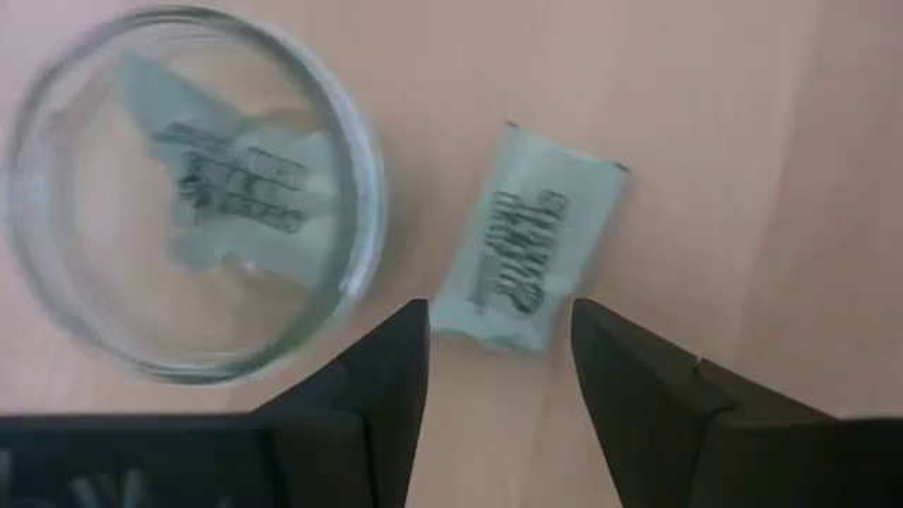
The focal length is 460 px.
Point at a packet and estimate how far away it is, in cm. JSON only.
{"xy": [546, 203], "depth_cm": 12.3}
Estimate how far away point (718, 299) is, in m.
0.120
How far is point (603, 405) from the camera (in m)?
0.088
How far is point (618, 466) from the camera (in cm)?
8.3
